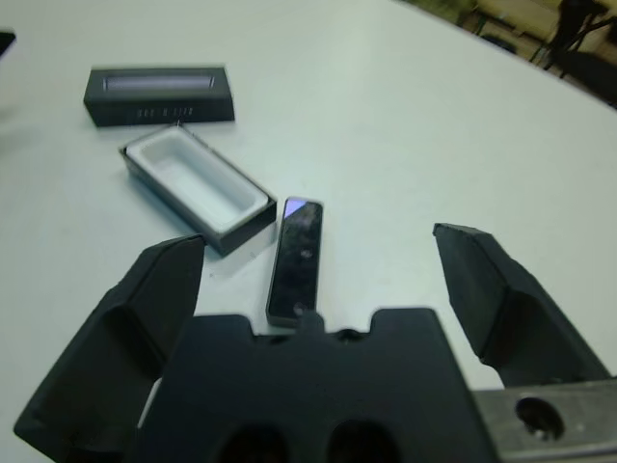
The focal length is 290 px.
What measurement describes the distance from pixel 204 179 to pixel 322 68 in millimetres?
232

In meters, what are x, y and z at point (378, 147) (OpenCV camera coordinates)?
(0.058, -0.098, 0.278)

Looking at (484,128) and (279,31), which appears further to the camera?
(279,31)

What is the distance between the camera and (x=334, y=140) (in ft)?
0.895

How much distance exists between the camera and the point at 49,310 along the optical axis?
15.3 cm

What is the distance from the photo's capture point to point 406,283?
0.197m

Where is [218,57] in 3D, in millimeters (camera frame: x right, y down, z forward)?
(-115, -218, 327)

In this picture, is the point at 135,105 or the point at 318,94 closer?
the point at 135,105

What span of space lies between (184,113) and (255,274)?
16.2cm

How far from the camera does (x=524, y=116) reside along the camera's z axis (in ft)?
1.174

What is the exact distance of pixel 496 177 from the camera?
278 mm

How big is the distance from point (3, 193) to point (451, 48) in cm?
56.5

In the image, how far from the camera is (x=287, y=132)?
26.9 cm

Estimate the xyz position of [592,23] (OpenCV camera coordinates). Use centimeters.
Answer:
(165.1, -135.0, 161.0)

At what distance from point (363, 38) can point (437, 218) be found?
33.8 centimetres

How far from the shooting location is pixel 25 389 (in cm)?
13.1

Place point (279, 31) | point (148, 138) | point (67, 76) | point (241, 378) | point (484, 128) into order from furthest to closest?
point (279, 31) > point (484, 128) > point (67, 76) > point (148, 138) > point (241, 378)

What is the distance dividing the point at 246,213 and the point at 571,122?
447 mm

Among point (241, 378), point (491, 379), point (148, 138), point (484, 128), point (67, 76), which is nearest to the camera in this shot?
point (241, 378)

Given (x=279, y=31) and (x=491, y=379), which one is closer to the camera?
(x=491, y=379)

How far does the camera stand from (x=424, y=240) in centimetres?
22.0

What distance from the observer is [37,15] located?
33.0cm

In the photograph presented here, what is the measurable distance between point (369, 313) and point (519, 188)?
0.689ft
